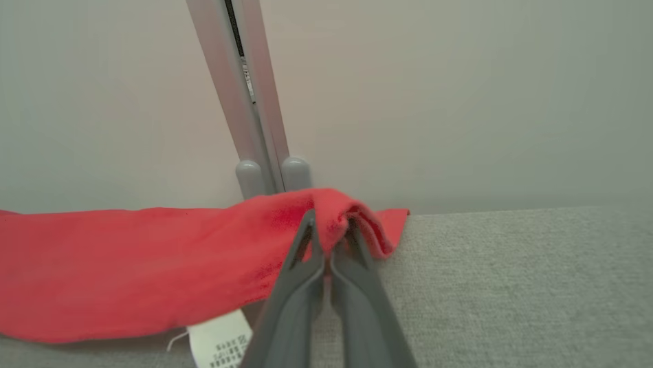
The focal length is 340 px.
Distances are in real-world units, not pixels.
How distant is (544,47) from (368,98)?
195 mm

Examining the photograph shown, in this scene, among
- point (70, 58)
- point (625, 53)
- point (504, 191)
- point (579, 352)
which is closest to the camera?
point (579, 352)

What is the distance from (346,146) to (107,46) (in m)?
0.317

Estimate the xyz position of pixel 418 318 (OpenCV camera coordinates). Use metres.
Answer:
(0.041, 0.060, 0.149)

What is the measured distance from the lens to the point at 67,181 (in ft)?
1.720

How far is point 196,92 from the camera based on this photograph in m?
0.422

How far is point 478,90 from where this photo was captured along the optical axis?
1.321ft

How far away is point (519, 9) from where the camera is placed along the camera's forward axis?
0.348 m

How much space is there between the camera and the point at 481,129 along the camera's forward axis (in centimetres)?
43.3

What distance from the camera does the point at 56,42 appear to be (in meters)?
0.387

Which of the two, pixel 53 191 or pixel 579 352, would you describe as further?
pixel 53 191

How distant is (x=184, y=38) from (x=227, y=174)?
195mm

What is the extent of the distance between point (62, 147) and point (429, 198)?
0.551m

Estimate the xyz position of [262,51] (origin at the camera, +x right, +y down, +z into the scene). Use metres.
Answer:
(-0.074, -0.152, 0.388)

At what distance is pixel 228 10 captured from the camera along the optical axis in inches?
14.37

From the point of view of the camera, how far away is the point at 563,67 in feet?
1.248

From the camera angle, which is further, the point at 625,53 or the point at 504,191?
the point at 504,191

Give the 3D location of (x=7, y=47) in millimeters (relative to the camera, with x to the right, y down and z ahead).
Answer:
(-396, -171, 391)

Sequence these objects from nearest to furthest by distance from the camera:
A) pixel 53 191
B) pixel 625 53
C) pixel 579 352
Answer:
pixel 579 352 < pixel 625 53 < pixel 53 191

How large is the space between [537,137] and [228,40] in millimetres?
396

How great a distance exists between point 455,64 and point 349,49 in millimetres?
120

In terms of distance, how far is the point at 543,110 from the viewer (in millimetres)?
413
